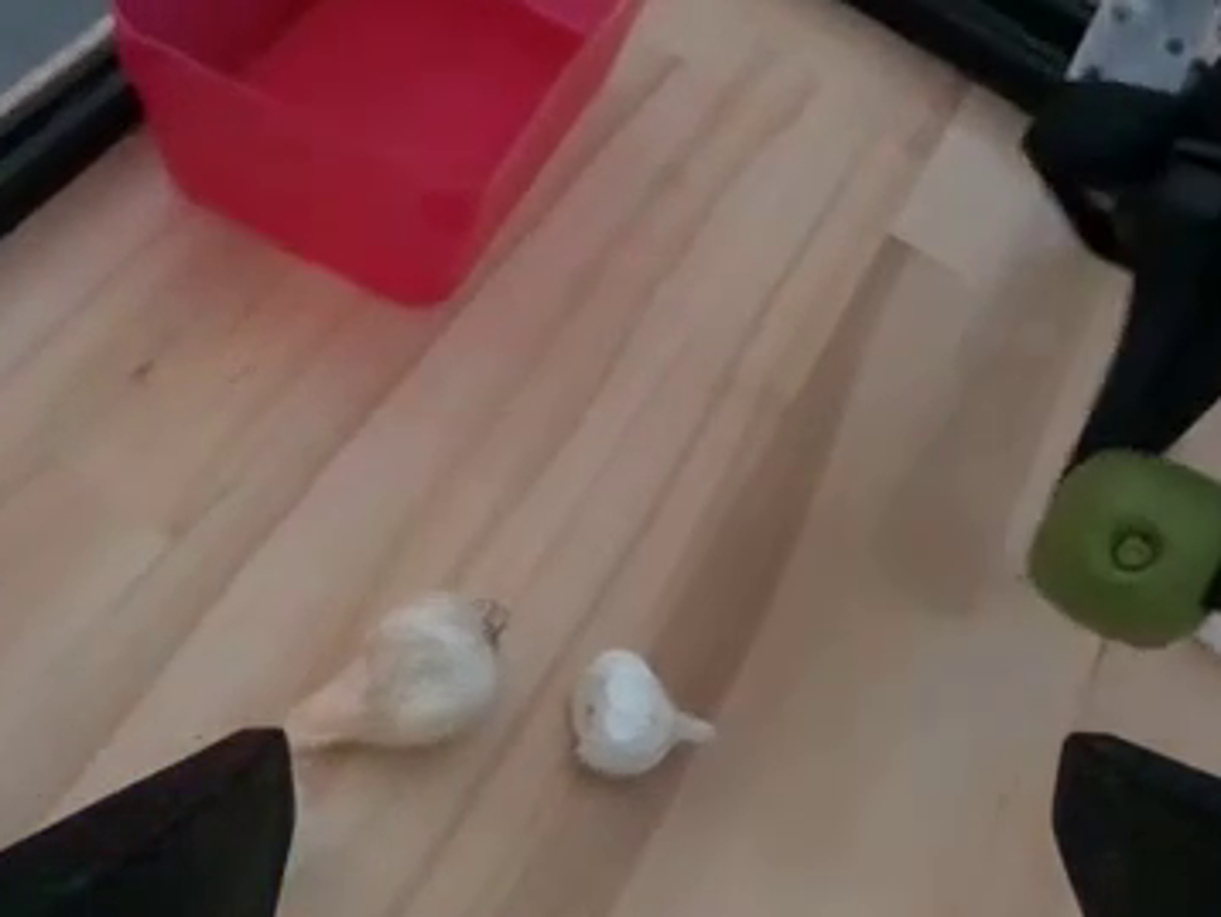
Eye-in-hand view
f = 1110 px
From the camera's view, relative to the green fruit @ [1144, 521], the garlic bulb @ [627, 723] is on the left.
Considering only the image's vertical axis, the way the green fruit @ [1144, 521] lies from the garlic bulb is up.
